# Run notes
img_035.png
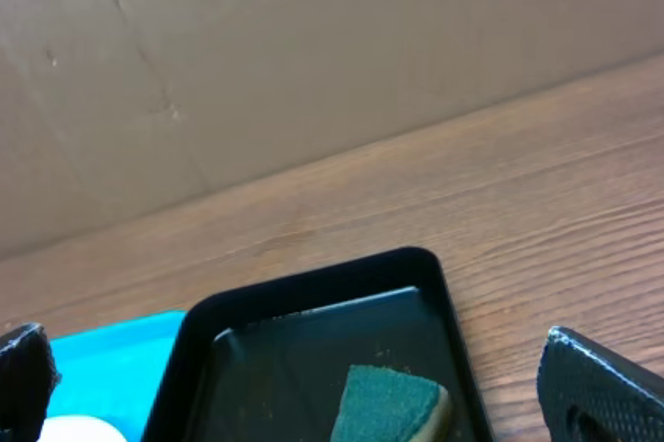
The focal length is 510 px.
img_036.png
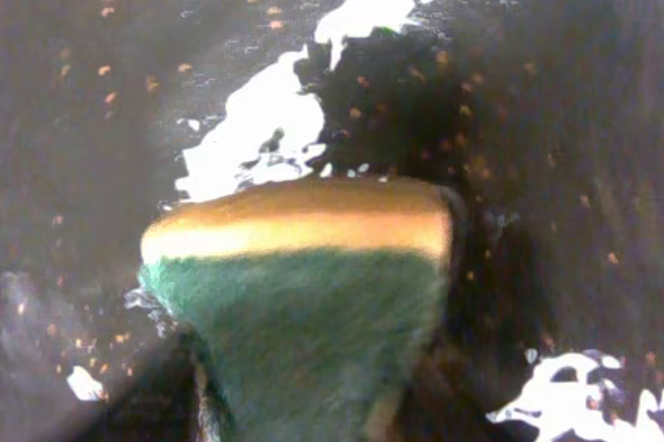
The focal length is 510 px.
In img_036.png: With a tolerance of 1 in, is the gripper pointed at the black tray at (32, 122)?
no

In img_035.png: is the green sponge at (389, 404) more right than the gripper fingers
yes

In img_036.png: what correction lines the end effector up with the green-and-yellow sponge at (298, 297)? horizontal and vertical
right by 0 in; up by 1 in

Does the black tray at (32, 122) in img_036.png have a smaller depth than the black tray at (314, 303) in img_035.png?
yes

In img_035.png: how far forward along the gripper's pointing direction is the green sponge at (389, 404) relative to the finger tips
about 5 in

